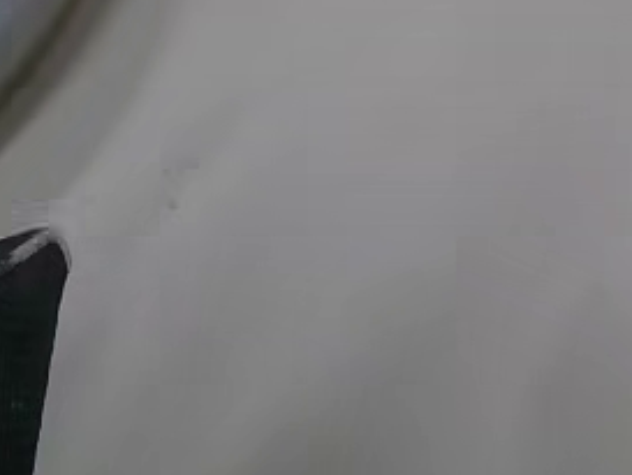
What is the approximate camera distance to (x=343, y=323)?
0.461ft

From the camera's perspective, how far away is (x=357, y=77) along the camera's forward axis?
6.44 inches

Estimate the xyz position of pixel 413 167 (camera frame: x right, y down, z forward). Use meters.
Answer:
(0.017, -0.012, 0.155)

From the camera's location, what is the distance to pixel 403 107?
16.1cm

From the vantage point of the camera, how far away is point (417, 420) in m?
0.132

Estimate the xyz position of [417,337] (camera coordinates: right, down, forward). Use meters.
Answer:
(0.016, 0.015, 0.139)

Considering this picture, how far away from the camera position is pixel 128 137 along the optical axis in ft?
0.510

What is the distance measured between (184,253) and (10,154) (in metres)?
0.036

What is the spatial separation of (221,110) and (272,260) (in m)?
0.031

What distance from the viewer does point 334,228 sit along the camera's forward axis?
0.489 feet

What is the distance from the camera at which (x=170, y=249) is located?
145 mm

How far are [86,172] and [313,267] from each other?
0.042 metres

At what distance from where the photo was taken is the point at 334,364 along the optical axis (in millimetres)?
137

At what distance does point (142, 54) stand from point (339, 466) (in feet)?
0.270

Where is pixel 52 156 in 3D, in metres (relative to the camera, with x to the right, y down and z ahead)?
(-0.045, -0.014, 0.153)

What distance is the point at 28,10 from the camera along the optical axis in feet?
0.465
